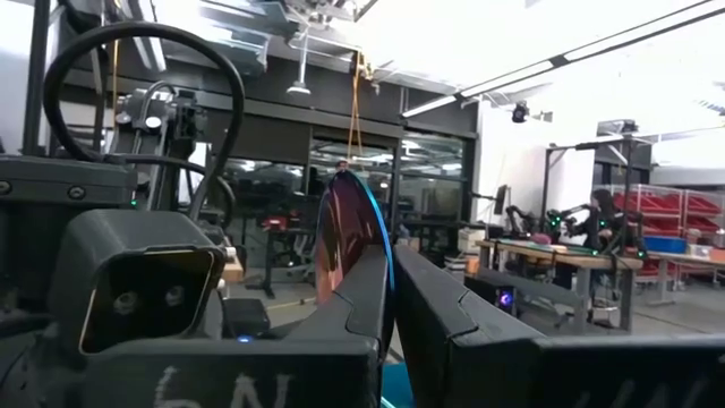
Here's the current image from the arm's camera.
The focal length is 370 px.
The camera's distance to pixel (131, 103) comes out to 0.34 m.
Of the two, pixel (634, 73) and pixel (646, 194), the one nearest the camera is pixel (634, 73).
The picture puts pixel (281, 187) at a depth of 4.66 m.
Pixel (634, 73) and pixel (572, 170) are 1.27 m apart.
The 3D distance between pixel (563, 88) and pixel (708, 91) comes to 1.56 m.
